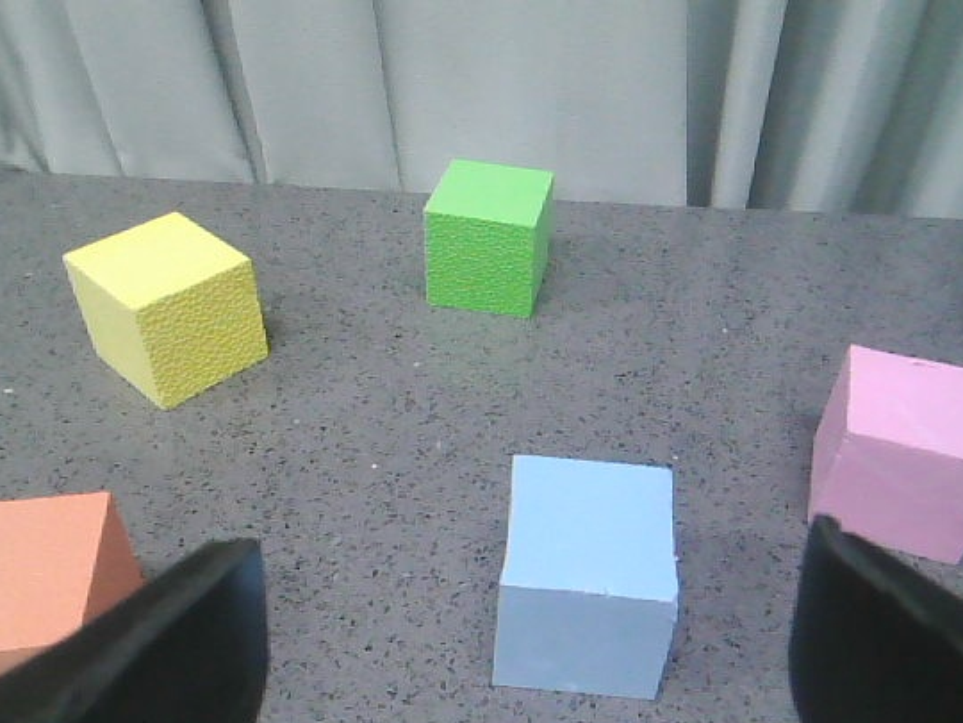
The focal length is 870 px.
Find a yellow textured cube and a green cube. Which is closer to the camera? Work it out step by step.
Yellow textured cube: pixel (164, 293), depth ≈ 39.1 cm
Green cube: pixel (489, 209), depth ≈ 46.3 cm
Comparison: 39.1 < 46.3
Answer: yellow textured cube
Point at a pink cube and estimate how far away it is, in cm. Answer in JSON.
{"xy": [913, 463], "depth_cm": 34.7}
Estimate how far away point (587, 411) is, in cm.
43.7
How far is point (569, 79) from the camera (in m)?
0.548
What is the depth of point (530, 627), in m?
0.297
